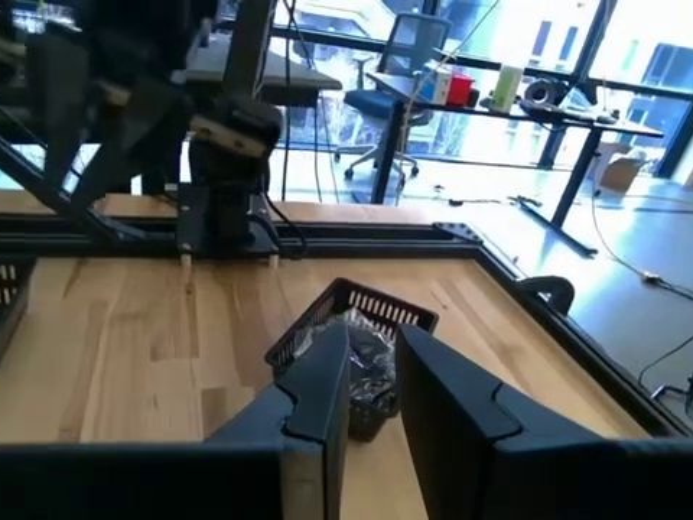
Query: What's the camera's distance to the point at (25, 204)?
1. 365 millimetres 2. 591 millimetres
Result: 2
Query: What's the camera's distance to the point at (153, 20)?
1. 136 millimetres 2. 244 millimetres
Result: 2
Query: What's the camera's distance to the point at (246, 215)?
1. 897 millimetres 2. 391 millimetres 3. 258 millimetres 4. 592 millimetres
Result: 4
